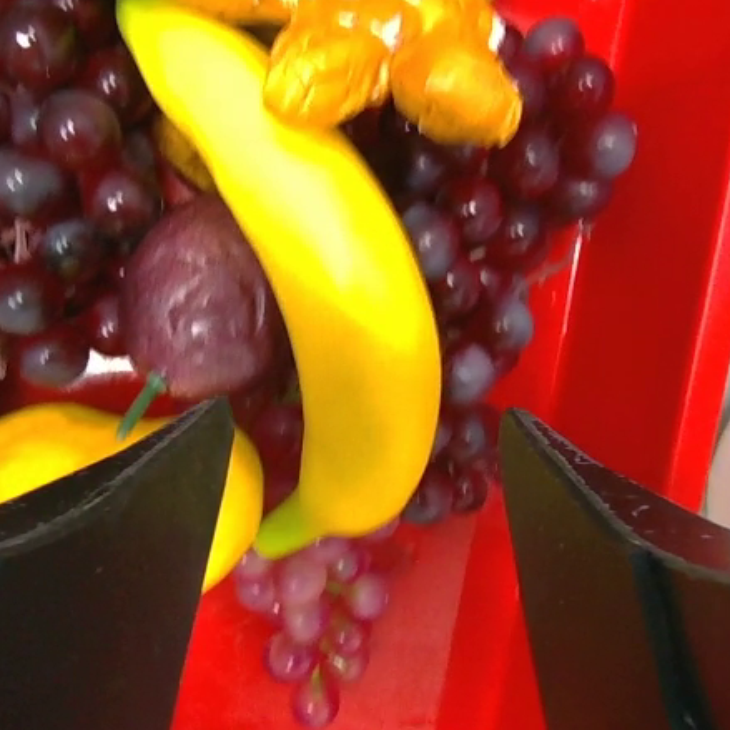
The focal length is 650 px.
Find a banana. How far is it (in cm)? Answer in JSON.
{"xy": [313, 212], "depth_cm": 15.0}
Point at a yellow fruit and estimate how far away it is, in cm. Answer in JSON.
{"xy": [32, 446], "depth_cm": 18.3}
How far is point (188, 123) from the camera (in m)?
0.156
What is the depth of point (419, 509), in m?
0.220
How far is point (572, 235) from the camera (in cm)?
25.0
